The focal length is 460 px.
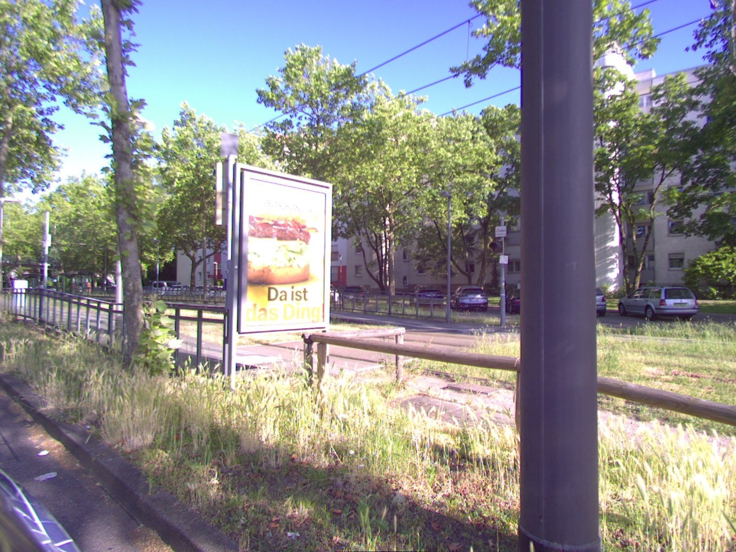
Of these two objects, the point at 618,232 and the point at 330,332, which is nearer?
the point at 330,332

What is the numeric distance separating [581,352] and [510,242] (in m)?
38.5

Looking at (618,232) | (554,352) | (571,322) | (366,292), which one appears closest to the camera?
(554,352)

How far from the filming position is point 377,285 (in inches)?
1730

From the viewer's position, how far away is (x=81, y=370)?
707 cm

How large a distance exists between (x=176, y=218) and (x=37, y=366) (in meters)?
31.6

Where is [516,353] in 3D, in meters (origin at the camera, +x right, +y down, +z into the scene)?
(2.79, 1.42, 8.47)

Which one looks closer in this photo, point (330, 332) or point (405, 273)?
point (330, 332)

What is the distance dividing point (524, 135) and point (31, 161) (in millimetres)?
22133

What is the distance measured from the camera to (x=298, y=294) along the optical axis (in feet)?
19.5

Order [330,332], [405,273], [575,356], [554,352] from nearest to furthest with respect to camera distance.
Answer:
1. [330,332]
2. [575,356]
3. [554,352]
4. [405,273]

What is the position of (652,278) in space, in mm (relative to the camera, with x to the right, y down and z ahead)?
(24084, 169, 37712)

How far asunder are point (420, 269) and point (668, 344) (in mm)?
36539

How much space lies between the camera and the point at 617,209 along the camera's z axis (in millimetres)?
32261

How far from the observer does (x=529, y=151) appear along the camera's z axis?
2081 mm

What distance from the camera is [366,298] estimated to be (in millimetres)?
19438

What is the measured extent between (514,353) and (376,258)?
43.1 metres

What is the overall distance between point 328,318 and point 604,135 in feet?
15.7

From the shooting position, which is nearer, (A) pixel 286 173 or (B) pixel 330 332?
(B) pixel 330 332

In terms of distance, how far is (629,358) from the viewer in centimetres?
739

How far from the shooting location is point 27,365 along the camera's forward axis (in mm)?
7313

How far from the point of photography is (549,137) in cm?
195

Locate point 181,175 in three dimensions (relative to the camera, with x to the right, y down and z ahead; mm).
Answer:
(-11556, -6078, 29158)
